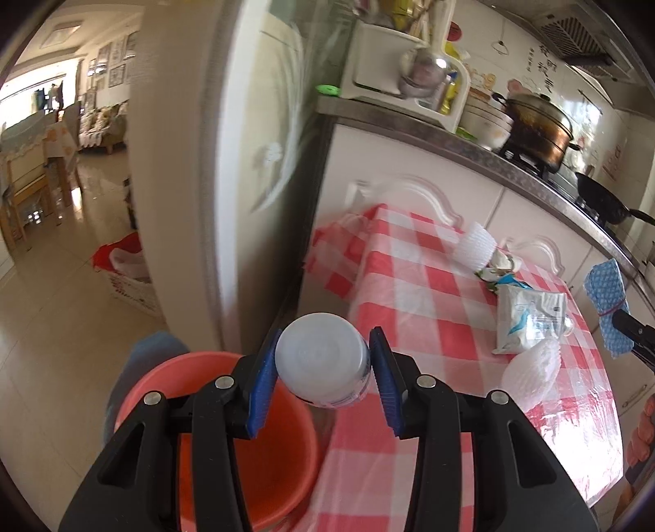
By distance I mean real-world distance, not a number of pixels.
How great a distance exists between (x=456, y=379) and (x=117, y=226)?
1.635 m

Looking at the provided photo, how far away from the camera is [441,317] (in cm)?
29.9

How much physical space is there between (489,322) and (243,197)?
0.440m

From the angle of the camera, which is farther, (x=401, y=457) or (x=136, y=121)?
(x=136, y=121)

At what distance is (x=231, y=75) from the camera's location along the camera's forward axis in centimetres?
17.7

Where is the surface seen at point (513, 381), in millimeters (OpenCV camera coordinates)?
(205, 124, 205)

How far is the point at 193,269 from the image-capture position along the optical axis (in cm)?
33.7

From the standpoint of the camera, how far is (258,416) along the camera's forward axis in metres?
0.070

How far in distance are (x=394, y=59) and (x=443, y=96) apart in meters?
0.140

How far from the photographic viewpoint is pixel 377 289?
1.033ft

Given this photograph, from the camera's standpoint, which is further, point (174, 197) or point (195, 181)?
point (174, 197)

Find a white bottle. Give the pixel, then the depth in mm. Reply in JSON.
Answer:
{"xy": [324, 364], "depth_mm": 91}

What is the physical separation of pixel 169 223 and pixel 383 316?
0.332m

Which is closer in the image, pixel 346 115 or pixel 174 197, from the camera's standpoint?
pixel 174 197

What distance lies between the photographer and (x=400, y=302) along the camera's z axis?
0.306m

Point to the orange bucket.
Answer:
(278,462)

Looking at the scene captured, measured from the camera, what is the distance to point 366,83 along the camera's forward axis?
1.214 feet

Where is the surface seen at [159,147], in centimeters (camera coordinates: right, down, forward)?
(-23.3, -16.9, 25.6)

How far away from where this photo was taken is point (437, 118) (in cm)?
40.3
